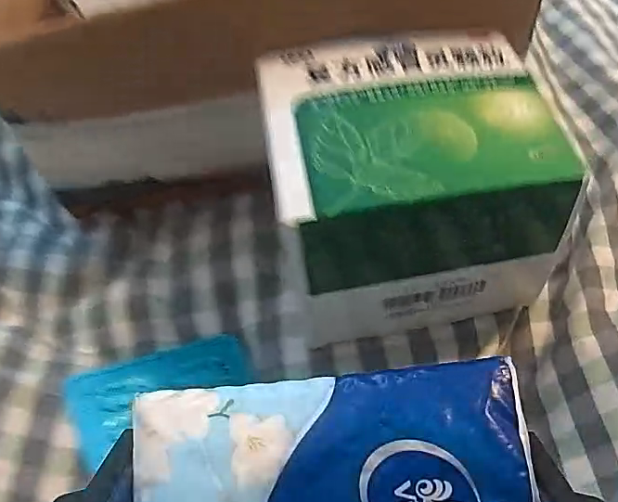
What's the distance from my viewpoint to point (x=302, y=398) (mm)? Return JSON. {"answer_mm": 97}
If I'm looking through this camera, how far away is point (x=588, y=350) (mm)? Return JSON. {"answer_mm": 184}
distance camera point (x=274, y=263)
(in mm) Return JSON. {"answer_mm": 232}
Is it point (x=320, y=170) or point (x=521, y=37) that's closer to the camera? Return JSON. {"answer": "point (x=320, y=170)"}
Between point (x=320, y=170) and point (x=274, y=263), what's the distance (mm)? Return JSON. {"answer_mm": 81}
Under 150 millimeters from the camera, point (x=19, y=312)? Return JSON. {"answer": false}
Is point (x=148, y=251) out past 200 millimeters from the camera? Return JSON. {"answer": true}
